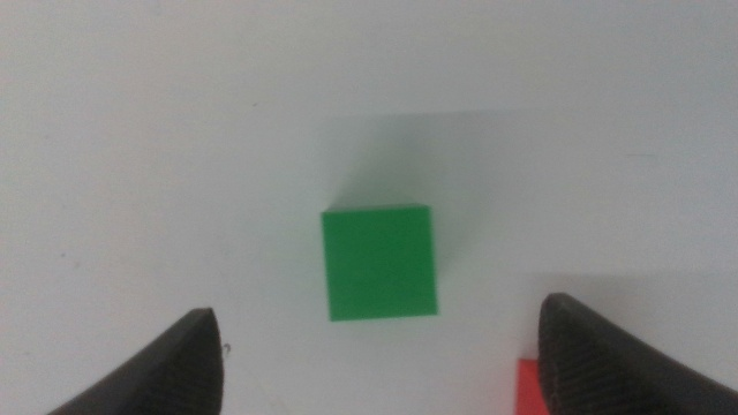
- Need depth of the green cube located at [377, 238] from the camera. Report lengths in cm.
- 23.1 cm from the camera.
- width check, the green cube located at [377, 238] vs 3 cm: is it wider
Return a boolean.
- true
